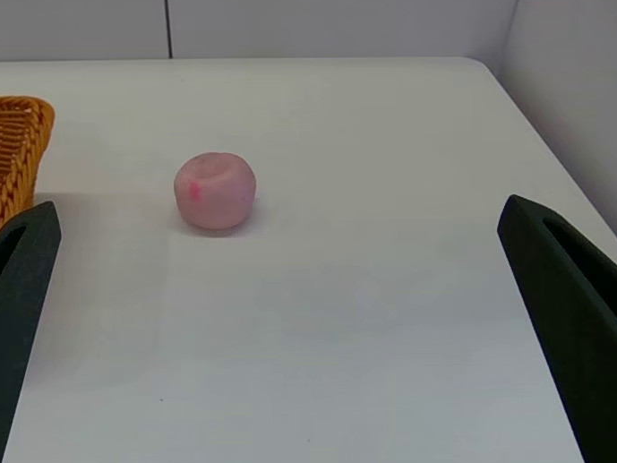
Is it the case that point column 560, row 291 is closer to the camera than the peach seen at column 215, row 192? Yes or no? Yes
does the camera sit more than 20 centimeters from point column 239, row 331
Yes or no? Yes
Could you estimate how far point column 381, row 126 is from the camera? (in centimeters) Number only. 57
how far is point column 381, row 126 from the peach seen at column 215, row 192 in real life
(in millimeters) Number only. 230
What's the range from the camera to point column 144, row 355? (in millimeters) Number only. 333
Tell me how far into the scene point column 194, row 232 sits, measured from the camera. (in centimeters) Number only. 43
